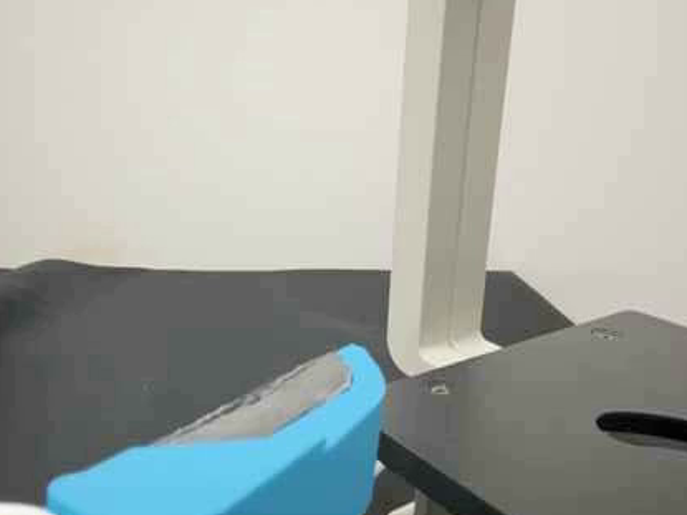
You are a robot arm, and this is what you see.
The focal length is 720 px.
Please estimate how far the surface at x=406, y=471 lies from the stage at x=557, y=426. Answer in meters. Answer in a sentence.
The straight-line distance between the surface at x=406, y=471 and the stage at x=557, y=426 is 0.063 meters.
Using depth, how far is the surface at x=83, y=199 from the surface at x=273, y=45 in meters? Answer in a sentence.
A string stretched from the surface at x=83, y=199 to the surface at x=273, y=45 would measure 0.350 meters.
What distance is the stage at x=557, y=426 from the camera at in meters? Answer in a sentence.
The stage at x=557, y=426 appears at a camera distance of 0.280 meters.
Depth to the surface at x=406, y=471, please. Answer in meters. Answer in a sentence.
The distance from the camera to the surface at x=406, y=471 is 0.257 meters.
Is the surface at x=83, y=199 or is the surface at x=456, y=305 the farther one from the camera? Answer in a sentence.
Comparing the surface at x=83, y=199 with the surface at x=456, y=305, the object at greater depth is the surface at x=83, y=199.
